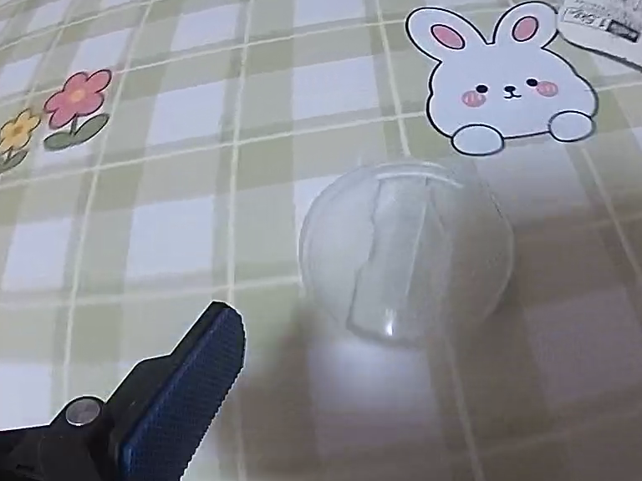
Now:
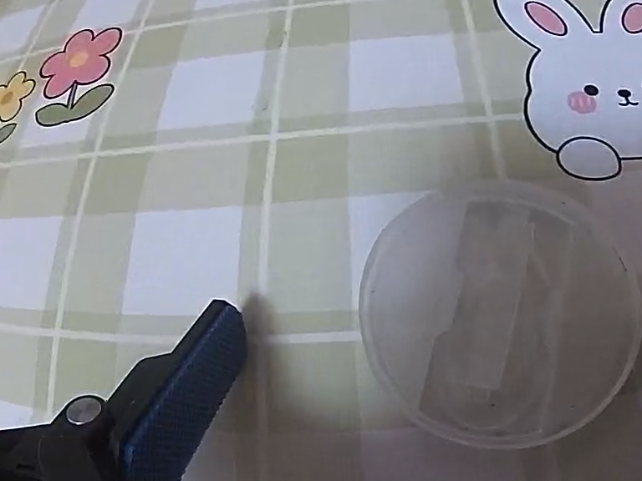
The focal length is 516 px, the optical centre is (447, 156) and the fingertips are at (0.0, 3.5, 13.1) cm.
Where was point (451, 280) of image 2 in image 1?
[366, 231]
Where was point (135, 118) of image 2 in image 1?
[128, 138]
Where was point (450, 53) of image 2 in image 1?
[370, 70]
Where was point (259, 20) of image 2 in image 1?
[222, 56]
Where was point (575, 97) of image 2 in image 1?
[468, 95]
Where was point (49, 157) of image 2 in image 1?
[59, 173]
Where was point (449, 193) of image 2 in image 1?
[367, 170]
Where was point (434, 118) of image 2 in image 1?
[357, 120]
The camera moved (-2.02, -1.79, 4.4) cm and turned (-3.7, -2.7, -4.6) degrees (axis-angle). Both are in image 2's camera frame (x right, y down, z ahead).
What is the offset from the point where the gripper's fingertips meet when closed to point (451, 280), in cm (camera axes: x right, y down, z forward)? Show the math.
Same point in image 1: (366, 231)
Lens distortion: small
With the camera's turn undone = (366, 231) rotated by (3.7, 2.7, 4.6) degrees = (387, 191)
Parallax in y = 191 - 280 = -89 px
Pixels from centre = 191 - 156 = 35 px
Depth = (focal length × move down - pixels from centre × move ahead) / parallax = (516 × (-1.79) - 35 × 4.4) / (-89) = (-923.64 - 154) / (-89) = -1077.64 / (-89) = 12.1 cm
Right of the camera = (x - centre x) × depth / focal length = (451 - 447) × 12.1 / 516 = 0.1 cm
Down from the camera = (y - centre y) × depth / focal length = (280 - 156) × 12.1 / 516 = 2.9 cm
From the fingertips = (right, down, depth) - fingertips = (0.1, 2.9, 12.1) - (0.0, 3.5, 13.1) = (0.1, -0.6, -1.0) cm
Between the fingers? yes
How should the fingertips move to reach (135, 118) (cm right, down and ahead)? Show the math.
Same point in image 1: (128, 138)
Lens distortion: large, but it mostly cancels out here
With the camera's turn undone = (128, 138) rotated by (3.7, 2.7, 4.6) degrees = (163, 81)
Parallax in y = 81 - 118 = -37 px
Pixels from centre = 81 - 156 = -75 px
Depth = (focal length × move down - pixels from centre × move ahead) / parallax = (516 × (-1.79) - (-75) × 4.4) / (-37) = (-923.64 - (-330)) / (-37) = -593.64 / (-37) = 16.0 cm
Right of the camera ≈ -11.1 cm
Down from the camera ≈ -1.4 cm
From the fingertips = (right, down, depth) - fingertips = (-11.1, -1.4, 16.0) - (0.0, 3.5, 13.1) = (-11.1, -4.9, 2.9) cm
Between the fingers? no
